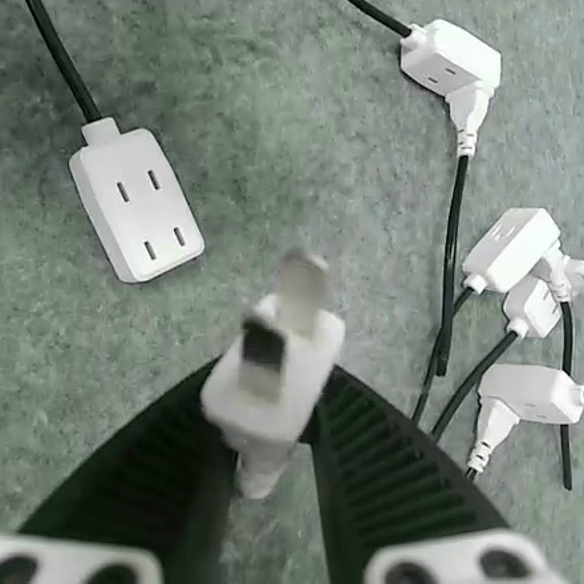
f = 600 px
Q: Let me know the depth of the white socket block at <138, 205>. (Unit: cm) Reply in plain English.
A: From the lens, the white socket block at <138, 205> is about 21 cm away.
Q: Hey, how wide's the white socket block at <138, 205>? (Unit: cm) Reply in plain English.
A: Measured across, the white socket block at <138, 205> comes to 3 cm.
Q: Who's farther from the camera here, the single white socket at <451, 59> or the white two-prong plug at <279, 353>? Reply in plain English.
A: Comparing how far the single white socket at <451, 59> and the white two-prong plug at <279, 353> are from the camera, the farther is the single white socket.
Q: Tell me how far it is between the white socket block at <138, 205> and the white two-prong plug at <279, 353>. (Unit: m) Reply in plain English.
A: The segment joining the white socket block at <138, 205> and the white two-prong plug at <279, 353> has a length of 0.12 m.
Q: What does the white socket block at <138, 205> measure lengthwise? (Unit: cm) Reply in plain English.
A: The length of the white socket block at <138, 205> is about 6 cm.
